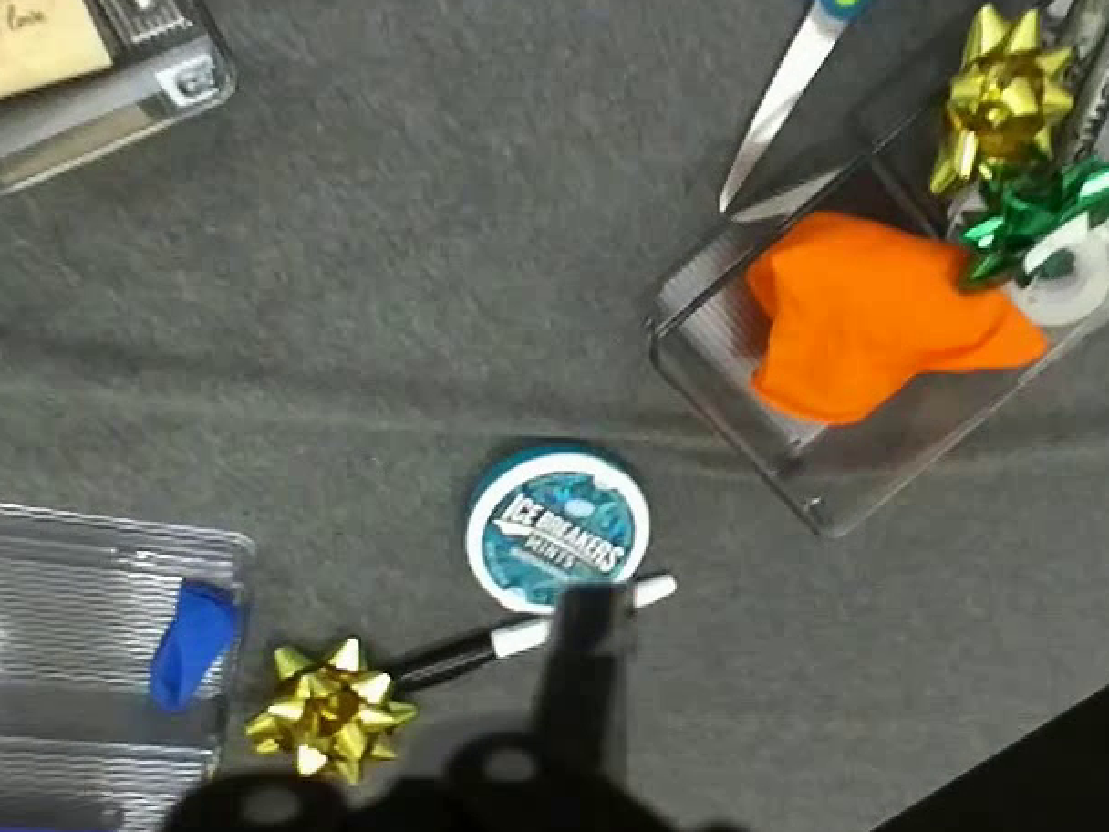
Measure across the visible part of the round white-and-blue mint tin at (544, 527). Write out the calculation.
Real size ≈ 7.9 cm
Edges: (469, 559), (641, 488)
Size in pixels = √((641 - 469)² + (559 - 488)²) = 186 px
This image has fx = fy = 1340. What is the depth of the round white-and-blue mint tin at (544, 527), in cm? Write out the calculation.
Depth = focal length × real size / size in pixels = 1340 × 7.9 / 186 = 56.9 cm
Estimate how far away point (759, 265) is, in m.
0.52
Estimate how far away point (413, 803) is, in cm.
11.6
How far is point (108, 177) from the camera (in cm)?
46.4
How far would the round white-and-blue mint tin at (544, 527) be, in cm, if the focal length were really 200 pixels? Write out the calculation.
Depth = focal length × real size / size in pixels = 200 × 7.9 / 186 = 8.5 cm
